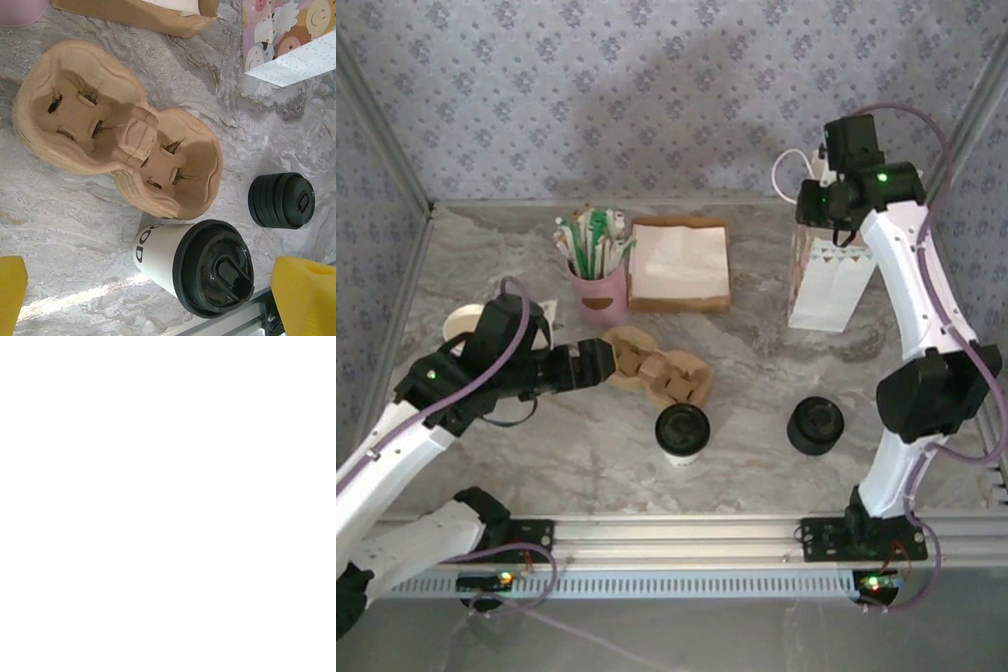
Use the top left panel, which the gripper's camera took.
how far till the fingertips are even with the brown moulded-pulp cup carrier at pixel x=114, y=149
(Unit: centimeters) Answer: 16.7 centimetres
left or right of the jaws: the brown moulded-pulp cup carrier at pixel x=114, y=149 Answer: left
